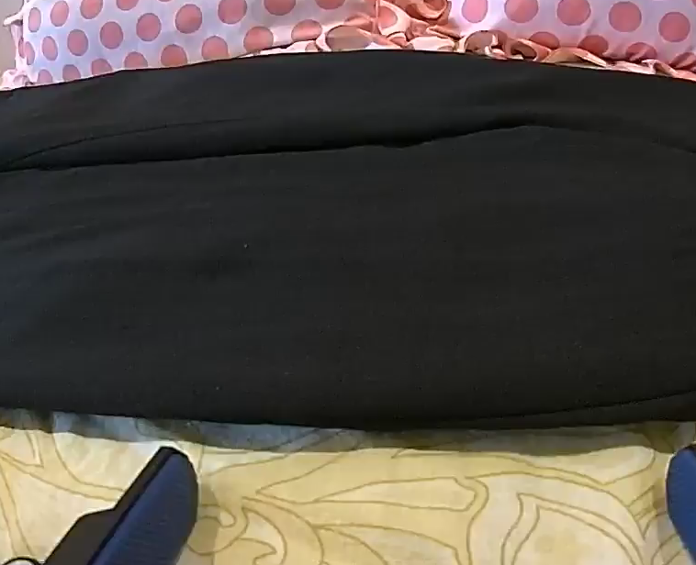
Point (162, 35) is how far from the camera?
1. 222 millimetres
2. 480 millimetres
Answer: 2. 480 millimetres
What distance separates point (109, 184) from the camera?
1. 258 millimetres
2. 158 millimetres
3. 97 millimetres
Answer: 1. 258 millimetres
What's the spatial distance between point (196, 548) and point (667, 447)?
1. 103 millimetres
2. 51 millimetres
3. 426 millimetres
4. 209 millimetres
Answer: 1. 103 millimetres
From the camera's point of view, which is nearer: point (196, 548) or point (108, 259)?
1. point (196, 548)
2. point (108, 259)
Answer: 1. point (196, 548)
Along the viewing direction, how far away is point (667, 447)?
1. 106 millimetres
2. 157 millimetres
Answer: 1. 106 millimetres
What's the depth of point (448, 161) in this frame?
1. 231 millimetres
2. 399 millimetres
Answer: 1. 231 millimetres
